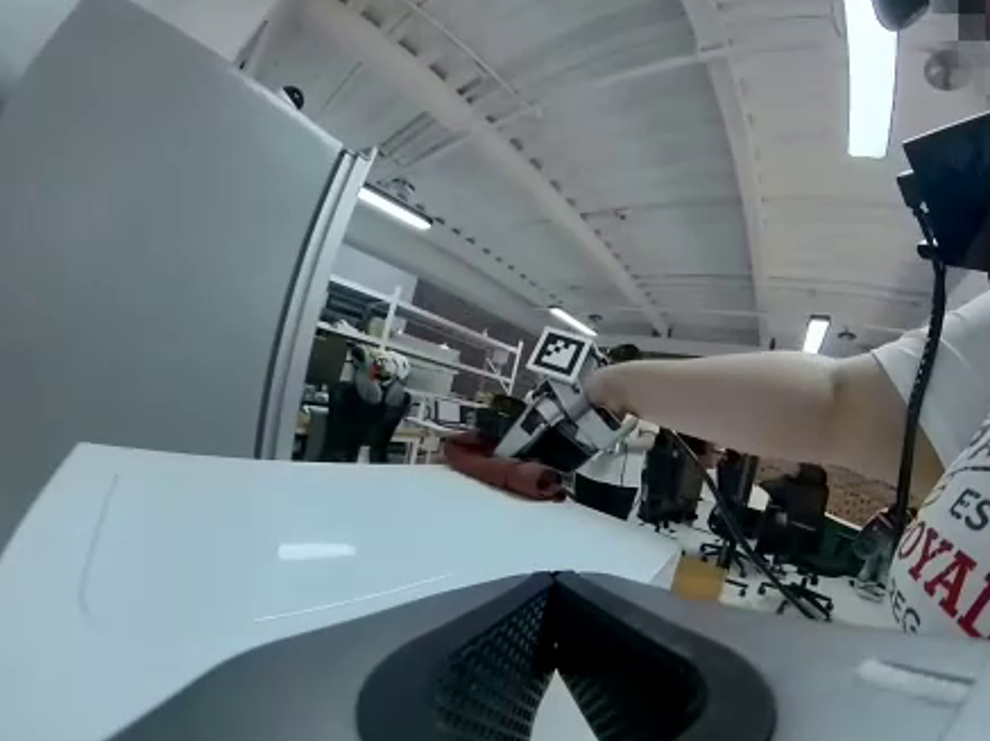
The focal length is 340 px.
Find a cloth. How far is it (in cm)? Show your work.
Pixel: (465, 454)
Edge pixels: (444, 441), (566, 496)
Apparent size = √((566 − 444)² + (496 − 441)²) = 134 px
True size ≈ 17.1 cm
Distance from the camera = focal length × true size / apparent size = 340 × 17.1 / 134 = 43.4 cm
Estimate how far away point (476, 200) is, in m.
2.875
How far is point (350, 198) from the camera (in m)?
0.488
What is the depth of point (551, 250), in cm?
361.0
